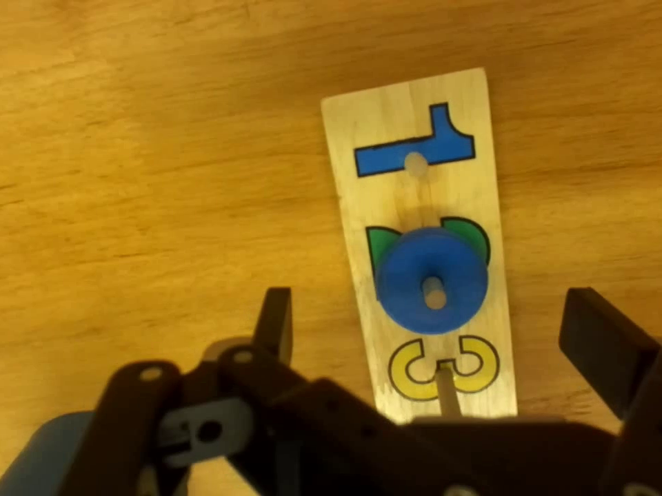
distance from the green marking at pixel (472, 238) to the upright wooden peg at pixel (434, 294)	1 inch.
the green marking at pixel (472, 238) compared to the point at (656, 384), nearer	The point at (656, 384).
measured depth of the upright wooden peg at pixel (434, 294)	7 inches.
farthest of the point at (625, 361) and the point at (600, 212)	The point at (600, 212).
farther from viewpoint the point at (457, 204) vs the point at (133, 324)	The point at (133, 324).
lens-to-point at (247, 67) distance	7 inches.
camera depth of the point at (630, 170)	7 inches.
